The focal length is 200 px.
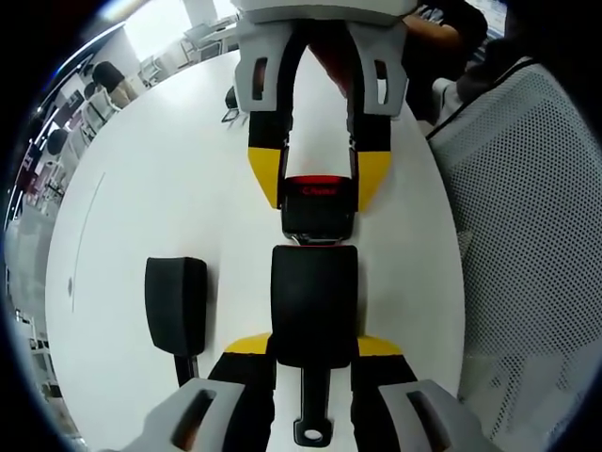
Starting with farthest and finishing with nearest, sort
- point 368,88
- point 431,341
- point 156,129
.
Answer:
point 156,129 > point 431,341 > point 368,88

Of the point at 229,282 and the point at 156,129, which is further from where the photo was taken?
the point at 156,129

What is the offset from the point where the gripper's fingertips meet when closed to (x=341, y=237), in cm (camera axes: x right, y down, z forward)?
(1.6, -6.0, 1.5)

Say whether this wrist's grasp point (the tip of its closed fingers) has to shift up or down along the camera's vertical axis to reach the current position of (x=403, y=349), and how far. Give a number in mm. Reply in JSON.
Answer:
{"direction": "down", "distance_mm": 19}

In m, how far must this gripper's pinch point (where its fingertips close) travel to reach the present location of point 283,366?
0.037

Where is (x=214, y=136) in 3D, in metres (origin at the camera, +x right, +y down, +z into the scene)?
(-0.114, -0.123, 0.192)

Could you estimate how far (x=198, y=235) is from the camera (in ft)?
0.503

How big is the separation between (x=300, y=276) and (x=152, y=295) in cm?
11.4

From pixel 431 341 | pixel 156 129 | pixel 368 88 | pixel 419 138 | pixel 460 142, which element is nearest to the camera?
pixel 368 88

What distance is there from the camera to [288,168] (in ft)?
0.549

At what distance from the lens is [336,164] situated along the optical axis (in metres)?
0.166

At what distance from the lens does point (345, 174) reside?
0.162 metres

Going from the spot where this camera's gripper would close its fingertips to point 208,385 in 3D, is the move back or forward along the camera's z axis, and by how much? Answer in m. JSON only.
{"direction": "back", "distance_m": 0.065}

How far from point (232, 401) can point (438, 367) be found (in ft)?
0.481

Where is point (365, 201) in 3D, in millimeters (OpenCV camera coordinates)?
(36, -26, 130)

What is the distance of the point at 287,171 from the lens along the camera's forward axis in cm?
16.6

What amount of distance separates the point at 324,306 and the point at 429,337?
3.53 inches

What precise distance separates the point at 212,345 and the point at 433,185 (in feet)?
0.760

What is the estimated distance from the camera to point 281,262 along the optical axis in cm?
11.2

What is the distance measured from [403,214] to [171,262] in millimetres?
180

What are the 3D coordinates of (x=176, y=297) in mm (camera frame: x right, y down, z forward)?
(-92, 38, 110)

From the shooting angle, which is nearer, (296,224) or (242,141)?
(296,224)

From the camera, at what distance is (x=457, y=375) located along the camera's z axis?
103 millimetres

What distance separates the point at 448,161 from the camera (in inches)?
6.54

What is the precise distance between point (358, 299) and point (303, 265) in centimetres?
5.0

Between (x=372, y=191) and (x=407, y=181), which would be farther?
(x=407, y=181)

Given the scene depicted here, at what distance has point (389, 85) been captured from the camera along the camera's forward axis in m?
0.079
